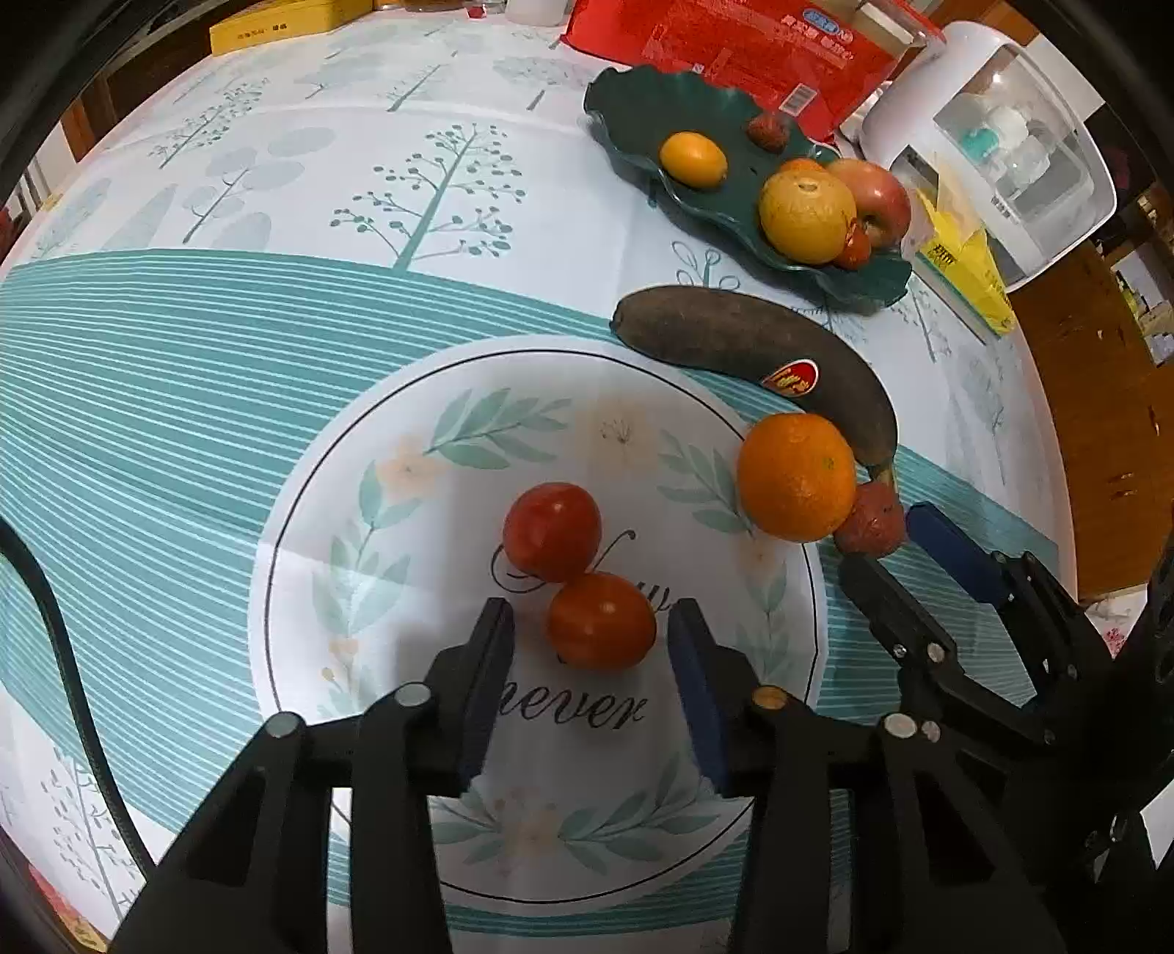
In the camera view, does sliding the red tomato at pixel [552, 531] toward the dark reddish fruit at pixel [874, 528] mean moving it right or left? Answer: right
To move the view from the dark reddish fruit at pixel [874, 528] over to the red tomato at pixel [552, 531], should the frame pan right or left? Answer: left
